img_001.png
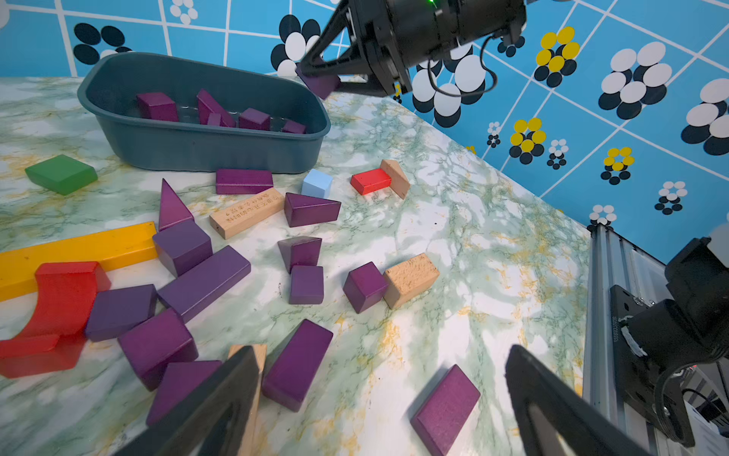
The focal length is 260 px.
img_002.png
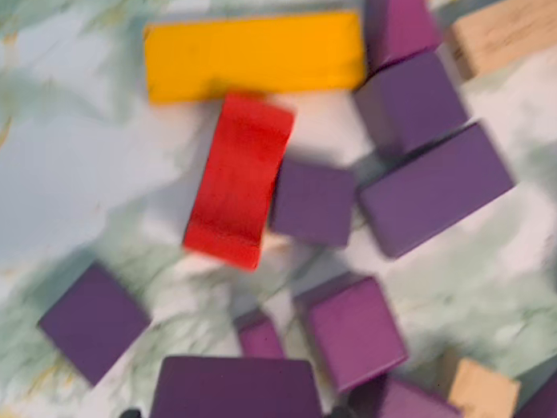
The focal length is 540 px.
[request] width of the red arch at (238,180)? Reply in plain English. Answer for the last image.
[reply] roughly 2.8 cm
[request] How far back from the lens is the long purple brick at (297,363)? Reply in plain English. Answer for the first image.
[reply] Roughly 18.8 cm.
